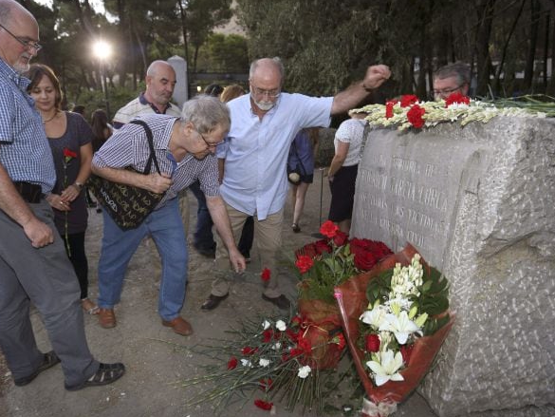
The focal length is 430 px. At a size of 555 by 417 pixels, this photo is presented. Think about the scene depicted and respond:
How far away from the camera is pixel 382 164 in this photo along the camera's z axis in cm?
292

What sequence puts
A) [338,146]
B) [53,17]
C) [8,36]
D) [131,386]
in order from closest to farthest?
1. [8,36]
2. [131,386]
3. [338,146]
4. [53,17]

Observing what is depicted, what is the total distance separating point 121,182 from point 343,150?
96.1 inches

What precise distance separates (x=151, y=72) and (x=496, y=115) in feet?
8.98

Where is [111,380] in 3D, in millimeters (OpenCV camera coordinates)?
(-1008, 1042, 2535)

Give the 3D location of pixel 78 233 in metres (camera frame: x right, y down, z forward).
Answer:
(-1.50, 0.19, 3.16)

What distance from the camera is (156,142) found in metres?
2.58

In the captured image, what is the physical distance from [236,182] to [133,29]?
32.4 meters

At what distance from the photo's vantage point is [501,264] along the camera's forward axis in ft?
6.97

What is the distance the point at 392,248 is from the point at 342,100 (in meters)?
1.11

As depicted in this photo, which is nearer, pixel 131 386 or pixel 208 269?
pixel 131 386

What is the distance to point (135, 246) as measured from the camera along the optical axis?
2.99 metres

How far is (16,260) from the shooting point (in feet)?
6.79

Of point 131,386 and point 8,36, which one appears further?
point 131,386

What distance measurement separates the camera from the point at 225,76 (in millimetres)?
18847

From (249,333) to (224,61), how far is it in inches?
1756

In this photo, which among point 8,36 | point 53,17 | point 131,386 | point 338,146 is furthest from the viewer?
point 53,17

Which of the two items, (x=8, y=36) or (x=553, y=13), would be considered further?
(x=553, y=13)

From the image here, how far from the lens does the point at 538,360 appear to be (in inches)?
89.7

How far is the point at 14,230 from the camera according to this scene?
6.68ft

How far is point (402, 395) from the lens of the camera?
77.8 inches

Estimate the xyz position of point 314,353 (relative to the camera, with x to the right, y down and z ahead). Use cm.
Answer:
(20, 79, 233)

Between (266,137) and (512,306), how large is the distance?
188 cm
